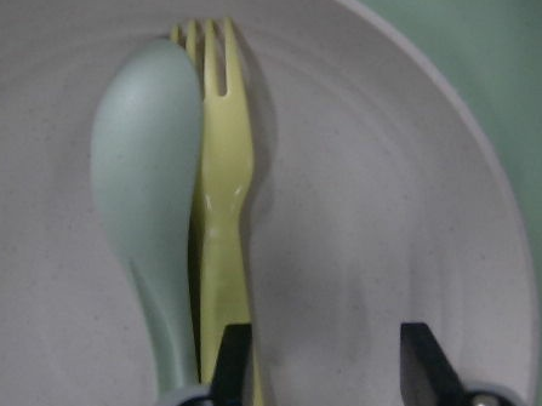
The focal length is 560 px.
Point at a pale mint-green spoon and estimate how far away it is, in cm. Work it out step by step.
Pixel: (148, 127)
Edges: (101, 215), (188, 217)
Size in the image = √((188 − 101)² + (217 − 215)²) = 87 px
Physical size ≈ 2.5 cm
Distance from the camera = focal length × physical size ÷ size in the image = 560 × 2.5 ÷ 87 = 16.1 cm
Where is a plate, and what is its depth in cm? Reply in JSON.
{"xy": [384, 219], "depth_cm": 17.0}
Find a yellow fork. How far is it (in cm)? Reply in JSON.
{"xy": [228, 152], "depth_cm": 16.2}
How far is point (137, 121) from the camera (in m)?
0.156
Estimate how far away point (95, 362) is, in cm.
17.2
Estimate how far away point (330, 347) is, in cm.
17.1
